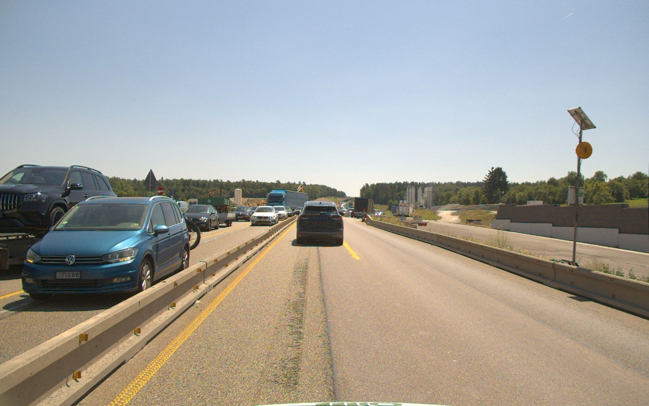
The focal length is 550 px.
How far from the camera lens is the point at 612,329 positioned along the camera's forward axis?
287 inches

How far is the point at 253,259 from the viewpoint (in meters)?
15.2

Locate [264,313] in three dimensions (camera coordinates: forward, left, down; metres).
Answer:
(7.70, 0.93, 1.52)

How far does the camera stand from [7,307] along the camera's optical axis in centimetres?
813

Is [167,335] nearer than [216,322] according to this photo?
Yes

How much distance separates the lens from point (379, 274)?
12.3 meters

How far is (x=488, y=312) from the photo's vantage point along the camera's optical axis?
8.15 m

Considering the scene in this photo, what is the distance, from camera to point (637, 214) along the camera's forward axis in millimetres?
65288

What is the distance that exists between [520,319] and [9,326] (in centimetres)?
670

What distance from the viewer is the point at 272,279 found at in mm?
11133

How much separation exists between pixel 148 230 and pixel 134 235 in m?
0.26

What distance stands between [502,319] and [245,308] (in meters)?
3.67

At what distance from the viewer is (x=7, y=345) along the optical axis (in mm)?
5929

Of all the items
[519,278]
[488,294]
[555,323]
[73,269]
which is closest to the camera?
[555,323]

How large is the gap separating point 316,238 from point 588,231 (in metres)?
67.5

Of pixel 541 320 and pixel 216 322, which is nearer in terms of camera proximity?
pixel 216 322

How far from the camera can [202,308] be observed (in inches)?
316

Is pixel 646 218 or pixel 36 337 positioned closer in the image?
pixel 36 337

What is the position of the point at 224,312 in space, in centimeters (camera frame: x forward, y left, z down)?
(778, 151, 153)

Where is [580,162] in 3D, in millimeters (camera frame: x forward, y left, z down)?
(11892, -5466, -764)

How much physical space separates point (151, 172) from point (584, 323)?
1387 inches

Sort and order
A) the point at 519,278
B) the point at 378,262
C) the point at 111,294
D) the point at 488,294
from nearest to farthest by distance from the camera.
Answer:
1. the point at 111,294
2. the point at 488,294
3. the point at 519,278
4. the point at 378,262

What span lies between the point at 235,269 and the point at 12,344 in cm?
676
